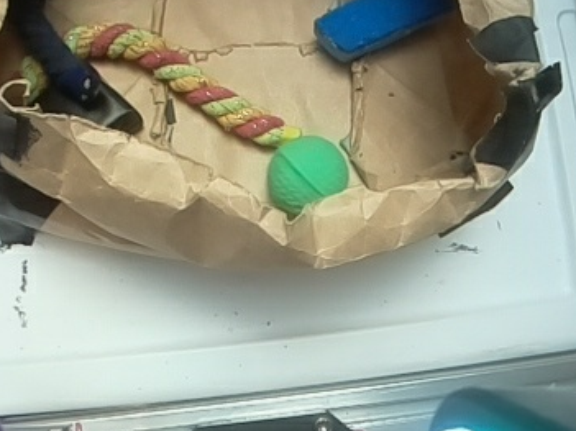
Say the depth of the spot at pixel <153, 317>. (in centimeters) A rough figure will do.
approx. 28 cm
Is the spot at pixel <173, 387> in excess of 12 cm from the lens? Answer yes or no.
yes
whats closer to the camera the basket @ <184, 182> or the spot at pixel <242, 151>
the basket @ <184, 182>
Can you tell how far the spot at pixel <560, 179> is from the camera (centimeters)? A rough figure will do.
approx. 32 cm
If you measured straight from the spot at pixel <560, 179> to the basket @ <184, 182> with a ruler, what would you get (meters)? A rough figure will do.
approx. 0.23 m
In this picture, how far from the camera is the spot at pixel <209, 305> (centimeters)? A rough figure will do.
approx. 28 cm
